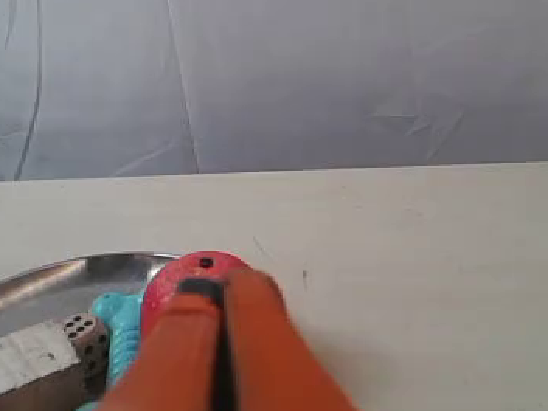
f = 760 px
If a vertical line through the gripper splits the frame and I delete the piece lacking the small white die @ (83,334), is it the left or right piece that gets deleted?
Answer:
right
Suppose someone pokes the small white die @ (83,334) so it slides right in the picture; does it go away from the centre or toward the centre of the frame?
Answer:
toward the centre
Relative to the block @ (27,360), is the camera's pointing error a leftward one?
Answer:
no
